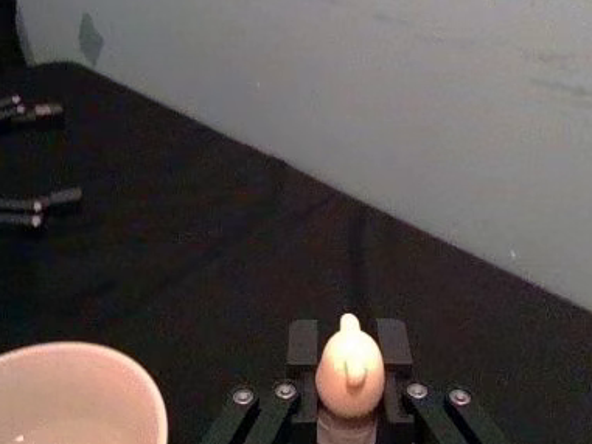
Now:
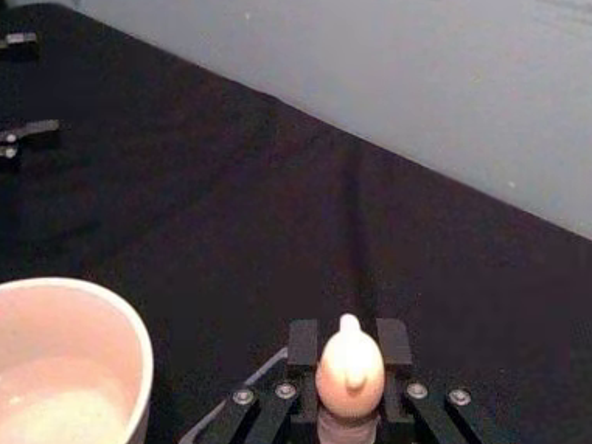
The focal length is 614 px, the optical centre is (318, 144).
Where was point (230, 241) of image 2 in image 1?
[240, 303]
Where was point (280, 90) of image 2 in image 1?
[288, 153]
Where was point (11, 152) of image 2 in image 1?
[37, 221]
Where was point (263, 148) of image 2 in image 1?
[271, 210]
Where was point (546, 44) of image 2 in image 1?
[540, 122]
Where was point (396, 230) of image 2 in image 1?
[399, 295]
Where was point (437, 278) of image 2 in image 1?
[438, 344]
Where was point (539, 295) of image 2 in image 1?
[536, 362]
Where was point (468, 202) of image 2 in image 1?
[468, 268]
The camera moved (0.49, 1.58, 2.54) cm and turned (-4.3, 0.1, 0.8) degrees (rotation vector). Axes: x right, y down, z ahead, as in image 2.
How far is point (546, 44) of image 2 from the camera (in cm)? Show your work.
Match in image 1: (540, 122)
Lens distortion: small
Without the rotation = (540, 122) rotated by (4.3, -0.1, -0.8) degrees = (539, 73)
Disparity in y = 73 − 44 = 29 px
Pixels from centre = 73 − 144 = -71 px
Depth = (focal length × move down − pixels from centre × move ahead) / disparity = (614 × 1.58 − (-71) × 2.54) / 29 = (970.12 − (-180.34)) / 29 = 1150.46 / 29 = 39.7 cm
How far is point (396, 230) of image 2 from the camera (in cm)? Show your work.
Match in image 1: (399, 295)
Lens distortion: small
Without the rotation = (399, 295) rotated by (4.3, -0.1, -0.8) degrees = (398, 246)
Disparity in y = 246 − 230 = 16 px
Pixels from centre = 246 − 144 = 102 px
Depth = (focal length × move down − pixels from centre × move ahead) / disparity = (614 × 1.58 − 102 × 2.54) / 16 = (970.12 − 259.08) / 16 = 711.04 / 16 = 44.4 cm
